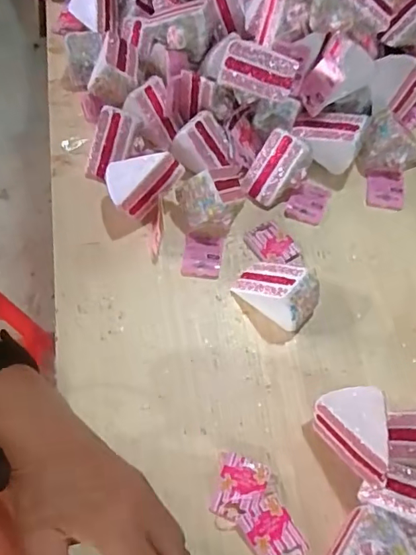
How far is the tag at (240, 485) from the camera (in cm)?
48.5
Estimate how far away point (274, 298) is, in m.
0.524
